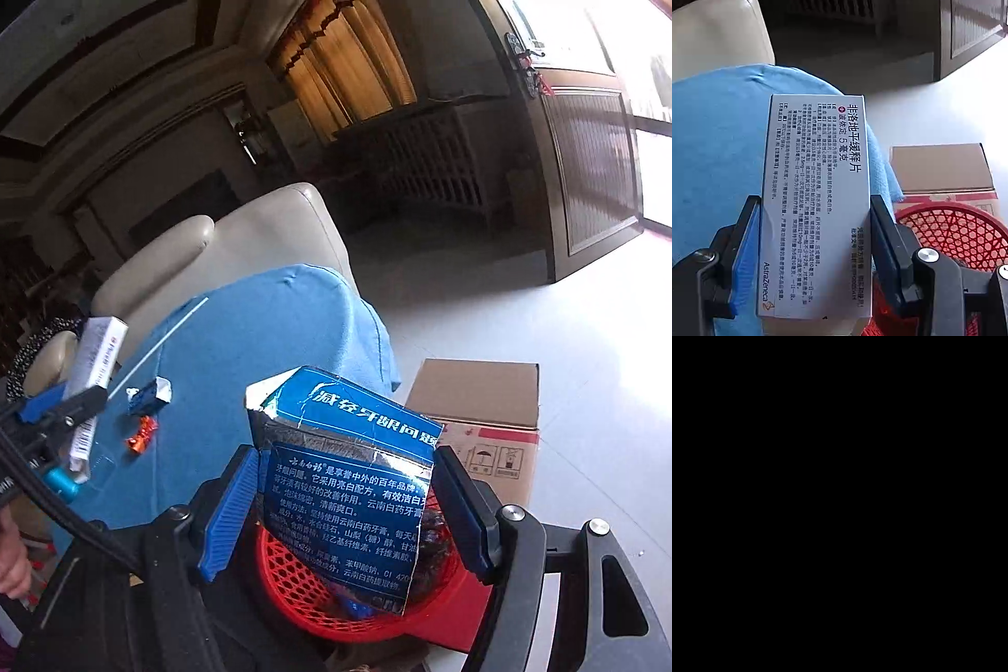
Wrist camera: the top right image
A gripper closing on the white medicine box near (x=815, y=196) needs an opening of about 4.1 centimeters.
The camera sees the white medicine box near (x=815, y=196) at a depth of 11.0 centimeters.
